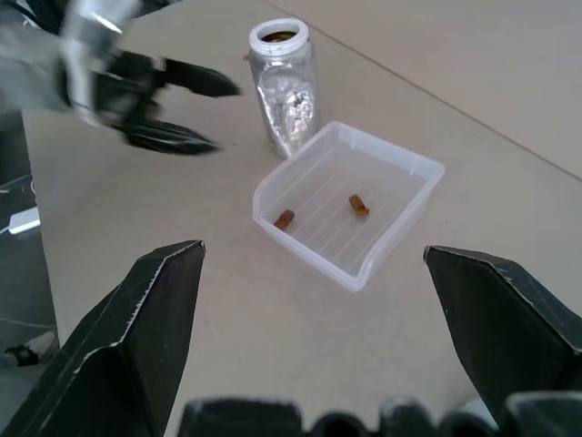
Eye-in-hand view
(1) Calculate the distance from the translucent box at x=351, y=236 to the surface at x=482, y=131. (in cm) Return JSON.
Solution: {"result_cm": 17.0}
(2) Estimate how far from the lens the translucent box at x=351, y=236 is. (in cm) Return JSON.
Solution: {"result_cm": 28.2}
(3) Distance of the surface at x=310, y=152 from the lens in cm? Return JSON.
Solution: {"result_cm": 31.3}
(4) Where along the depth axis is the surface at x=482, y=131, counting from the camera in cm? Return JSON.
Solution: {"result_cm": 33.3}
